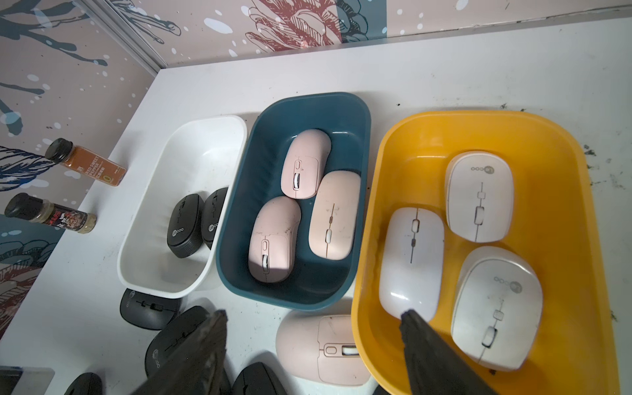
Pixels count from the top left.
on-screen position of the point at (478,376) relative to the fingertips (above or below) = below
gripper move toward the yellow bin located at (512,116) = right: 18.8 cm; up: 5.7 cm; forward: 15.8 cm
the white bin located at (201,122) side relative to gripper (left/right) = left
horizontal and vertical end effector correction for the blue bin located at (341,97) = right: 3.3 cm; up: 6.5 cm
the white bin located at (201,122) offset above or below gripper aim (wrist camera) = up: 2.3 cm
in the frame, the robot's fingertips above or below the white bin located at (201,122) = below
